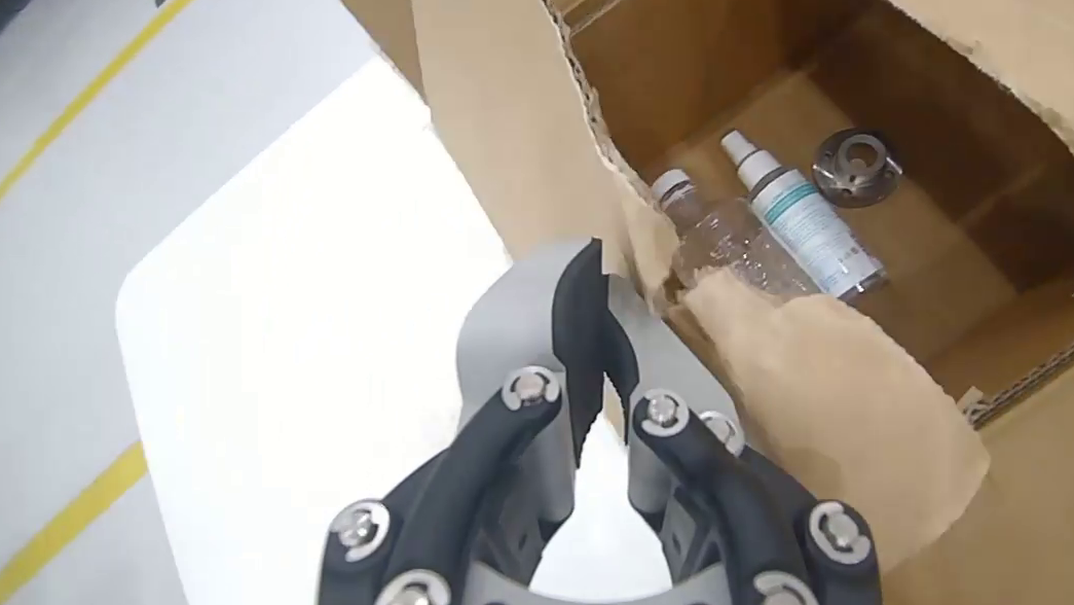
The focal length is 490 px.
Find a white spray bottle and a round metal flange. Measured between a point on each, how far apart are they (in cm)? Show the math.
White spray bottle: pixel (799, 219), depth ≈ 30.5 cm
Round metal flange: pixel (857, 169), depth ≈ 33.1 cm
Difference in the image plane ≈ 6.4 cm
Depth difference = 33.1 - 30.5 = 2.6 cm
Straight-line distance = √(difference in the image plane² + depth difference²) = √(6.4² + 2.6²) = 6.9 cm
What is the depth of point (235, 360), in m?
0.441
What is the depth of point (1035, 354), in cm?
16.3
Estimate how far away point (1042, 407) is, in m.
0.146
